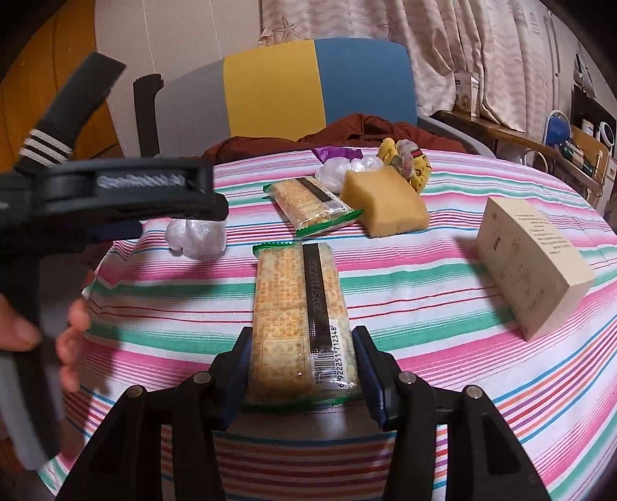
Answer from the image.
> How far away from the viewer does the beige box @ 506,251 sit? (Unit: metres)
0.116 meters.
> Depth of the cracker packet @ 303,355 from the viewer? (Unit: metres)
0.099 meters.
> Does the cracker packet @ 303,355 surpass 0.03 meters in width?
Yes.
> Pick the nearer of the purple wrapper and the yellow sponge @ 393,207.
The yellow sponge.
